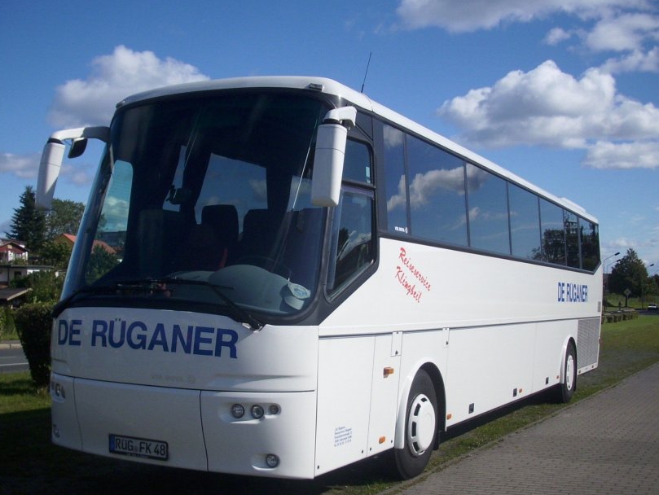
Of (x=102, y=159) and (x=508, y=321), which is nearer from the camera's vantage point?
(x=102, y=159)

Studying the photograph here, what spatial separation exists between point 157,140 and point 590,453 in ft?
20.3

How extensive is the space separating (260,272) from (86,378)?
5.95 feet

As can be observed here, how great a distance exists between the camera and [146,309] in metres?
6.45

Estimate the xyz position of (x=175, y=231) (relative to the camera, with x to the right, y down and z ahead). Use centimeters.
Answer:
(-131, -14, 677)

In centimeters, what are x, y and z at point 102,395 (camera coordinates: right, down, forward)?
(-190, 123, 662)

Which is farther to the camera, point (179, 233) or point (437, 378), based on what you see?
point (437, 378)

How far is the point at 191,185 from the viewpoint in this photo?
272 inches

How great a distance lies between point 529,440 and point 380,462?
308 cm

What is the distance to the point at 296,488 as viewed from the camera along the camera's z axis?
780cm

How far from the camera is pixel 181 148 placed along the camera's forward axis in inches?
279

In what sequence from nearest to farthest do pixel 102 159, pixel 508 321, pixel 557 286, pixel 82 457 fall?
pixel 102 159 → pixel 82 457 → pixel 508 321 → pixel 557 286

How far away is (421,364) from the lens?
27.1ft

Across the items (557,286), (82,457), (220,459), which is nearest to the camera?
(220,459)

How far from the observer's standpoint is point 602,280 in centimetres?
1940

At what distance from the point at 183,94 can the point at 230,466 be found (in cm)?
332

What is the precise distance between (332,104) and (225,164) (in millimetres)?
1062

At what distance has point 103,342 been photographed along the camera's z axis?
21.7 ft

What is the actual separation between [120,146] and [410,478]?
14.3 feet

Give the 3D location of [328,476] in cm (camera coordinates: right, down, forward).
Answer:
(-1, 245, 846)

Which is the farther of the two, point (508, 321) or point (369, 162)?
point (508, 321)

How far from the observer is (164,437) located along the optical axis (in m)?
6.38

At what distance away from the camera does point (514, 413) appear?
44.2 feet
